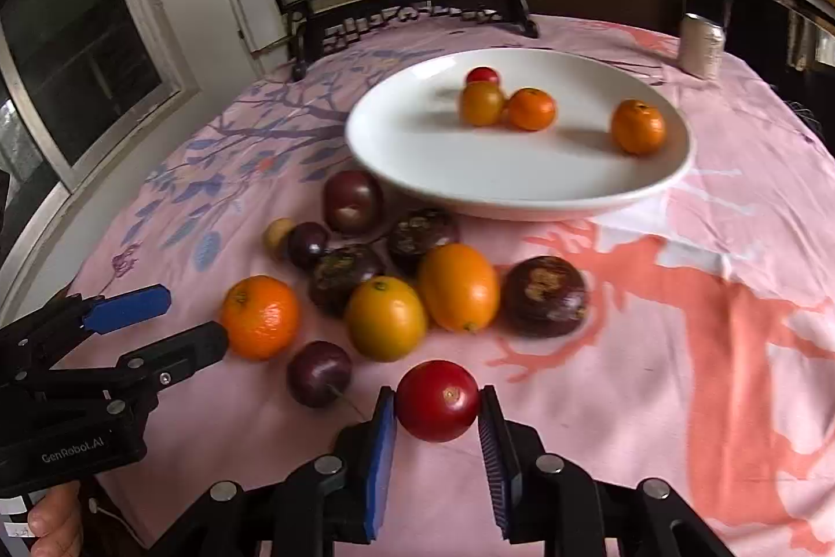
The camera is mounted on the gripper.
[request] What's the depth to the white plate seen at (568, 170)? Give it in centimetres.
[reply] 21.0 centimetres.
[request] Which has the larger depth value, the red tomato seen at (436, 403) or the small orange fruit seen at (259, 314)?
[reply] The small orange fruit.
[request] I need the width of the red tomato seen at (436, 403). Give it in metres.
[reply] 0.027 metres.
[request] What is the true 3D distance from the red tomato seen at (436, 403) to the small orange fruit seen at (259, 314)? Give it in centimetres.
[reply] 9.9 centimetres.
